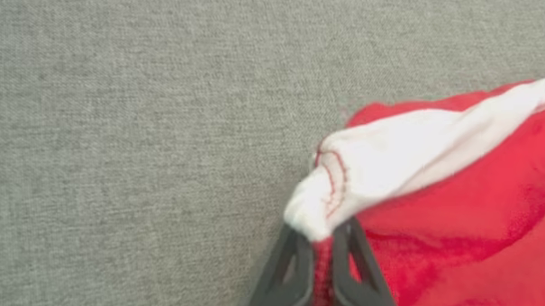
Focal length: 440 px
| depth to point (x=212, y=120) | 155 mm |
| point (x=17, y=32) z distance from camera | 154 mm |
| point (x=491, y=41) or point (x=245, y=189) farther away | point (x=491, y=41) |
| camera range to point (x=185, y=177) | 142 mm |
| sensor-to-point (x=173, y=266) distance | 128 mm |
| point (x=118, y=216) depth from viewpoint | 131 mm |
